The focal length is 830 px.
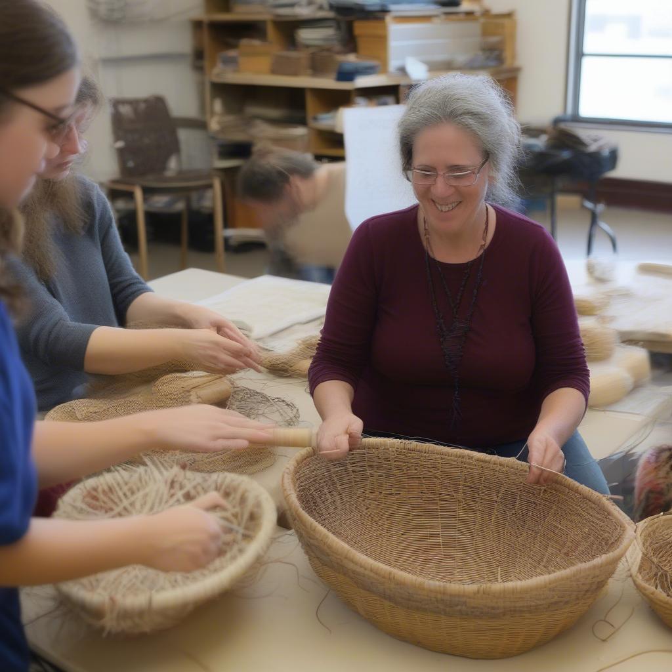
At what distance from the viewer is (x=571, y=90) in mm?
5891

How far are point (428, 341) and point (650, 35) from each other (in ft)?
16.4

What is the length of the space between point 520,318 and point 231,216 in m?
4.32

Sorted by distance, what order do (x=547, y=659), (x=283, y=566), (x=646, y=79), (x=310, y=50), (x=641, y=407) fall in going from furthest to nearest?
(x=646, y=79)
(x=310, y=50)
(x=641, y=407)
(x=283, y=566)
(x=547, y=659)

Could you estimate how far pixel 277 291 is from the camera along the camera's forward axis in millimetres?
2537

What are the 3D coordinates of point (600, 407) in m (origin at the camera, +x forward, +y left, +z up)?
(2.01, -0.64, -0.17)

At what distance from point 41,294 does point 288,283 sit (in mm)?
1046

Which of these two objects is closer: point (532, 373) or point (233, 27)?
point (532, 373)

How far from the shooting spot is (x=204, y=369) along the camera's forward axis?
168 cm

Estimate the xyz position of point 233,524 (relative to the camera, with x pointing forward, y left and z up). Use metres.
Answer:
(1.12, 0.14, -0.25)

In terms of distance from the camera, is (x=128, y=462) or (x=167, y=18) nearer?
(x=128, y=462)

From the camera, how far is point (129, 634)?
1040mm

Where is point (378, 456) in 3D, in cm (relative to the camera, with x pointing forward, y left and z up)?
(139, -7, -20)

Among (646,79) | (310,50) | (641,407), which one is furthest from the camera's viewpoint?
(646,79)

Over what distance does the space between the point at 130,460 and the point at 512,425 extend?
715mm

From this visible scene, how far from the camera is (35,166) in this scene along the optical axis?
2.72ft

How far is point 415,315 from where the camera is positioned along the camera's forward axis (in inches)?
61.5

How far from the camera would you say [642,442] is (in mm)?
1814

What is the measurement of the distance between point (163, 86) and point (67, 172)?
4172 millimetres

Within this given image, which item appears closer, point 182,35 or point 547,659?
point 547,659

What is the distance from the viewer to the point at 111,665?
3.43 feet

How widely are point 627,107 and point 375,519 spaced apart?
523 centimetres

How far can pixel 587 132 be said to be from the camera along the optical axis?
5.80 meters
